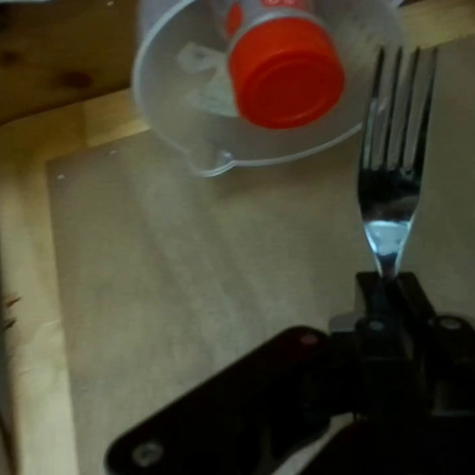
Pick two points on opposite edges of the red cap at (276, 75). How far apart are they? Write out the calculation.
Physical size ≈ 4.9 cm
Opposite edges: (233, 86), (337, 60)
Size in the image = √((337 − 233)² + (86 − 60)²) = 107 px
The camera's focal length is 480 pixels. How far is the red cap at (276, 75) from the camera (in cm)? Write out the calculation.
Distance from the camera = focal length × physical size / size in the image = 480 × 4.9 / 107 = 22.0 cm
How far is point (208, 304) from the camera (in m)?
0.309
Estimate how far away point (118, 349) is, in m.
0.307
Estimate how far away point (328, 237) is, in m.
0.311
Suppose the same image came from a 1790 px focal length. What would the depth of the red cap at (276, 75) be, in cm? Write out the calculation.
Distance from the camera = focal length × physical size / size in the image = 1790 × 4.9 / 107 = 82.0 cm
